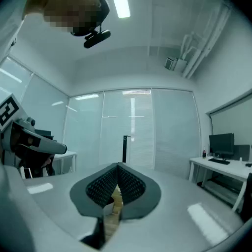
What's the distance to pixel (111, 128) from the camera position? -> The depth is 159.2 centimeters.
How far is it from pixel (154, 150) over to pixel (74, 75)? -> I'd say 337.5 centimeters.
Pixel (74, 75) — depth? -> It's roughly 199.9 centimeters from the lens.
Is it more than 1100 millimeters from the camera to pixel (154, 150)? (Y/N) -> Y
